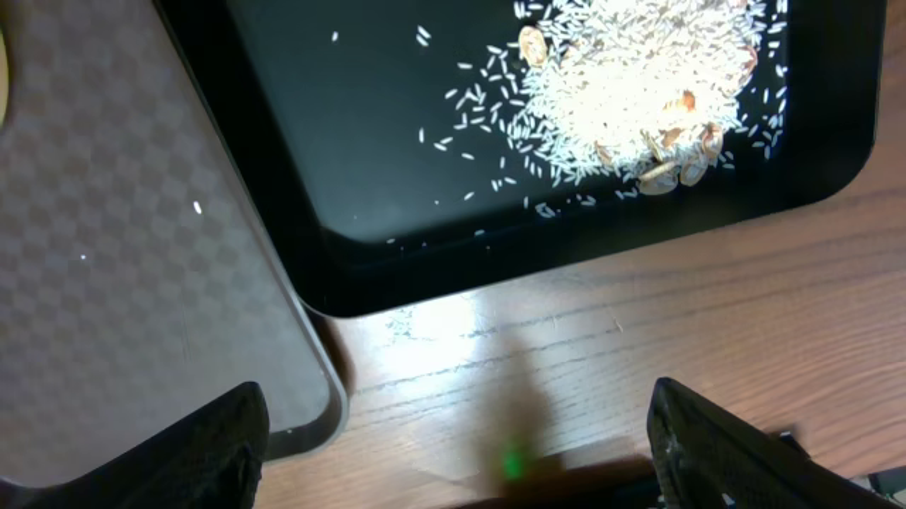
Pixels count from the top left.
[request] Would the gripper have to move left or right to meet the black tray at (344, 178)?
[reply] left
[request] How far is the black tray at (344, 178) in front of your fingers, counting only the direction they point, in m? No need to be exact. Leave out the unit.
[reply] 0.17
